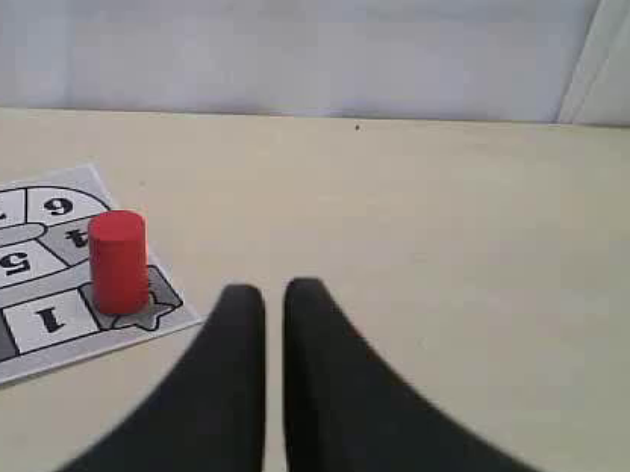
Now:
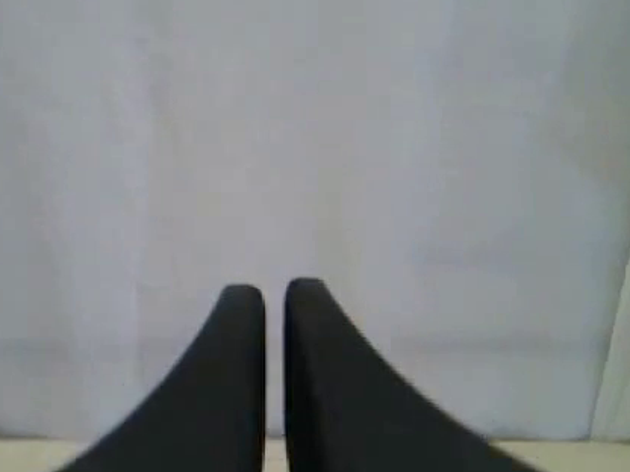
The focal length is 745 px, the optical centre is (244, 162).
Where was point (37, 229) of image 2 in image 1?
out of view
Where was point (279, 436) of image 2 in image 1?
[226, 112]
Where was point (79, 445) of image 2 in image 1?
[4, 113]
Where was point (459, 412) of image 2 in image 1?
[422, 92]
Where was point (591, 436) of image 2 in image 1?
[559, 118]
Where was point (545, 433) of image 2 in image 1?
[510, 117]
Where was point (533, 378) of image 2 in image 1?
[507, 55]
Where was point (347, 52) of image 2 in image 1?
out of view
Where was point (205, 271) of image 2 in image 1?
out of view
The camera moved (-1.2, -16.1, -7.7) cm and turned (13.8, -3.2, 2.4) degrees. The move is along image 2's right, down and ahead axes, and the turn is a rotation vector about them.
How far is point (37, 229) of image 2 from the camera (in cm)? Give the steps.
In image 1: out of view, so can't triangulate
Depth by eye: about 74.0 cm
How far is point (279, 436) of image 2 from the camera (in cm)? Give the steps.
In image 1: (226, 112)
Lens distortion: small
With the camera's turn undone = (226, 112) rotated by (-13.8, 3.2, -2.4) degrees = (270, 293)
Shift in y = 293 - 436 = -143 px
Pixels from centre = 293 - 162 = 131 px
Depth = (focal length * move down - pixels from centre * move ahead) / shift = (745 * (-16.1) - 131 * (-7.7)) / (-143) = (-11994.5 - (-1008.7)) / (-143) = -10985.8 / (-143) = 76.8 cm
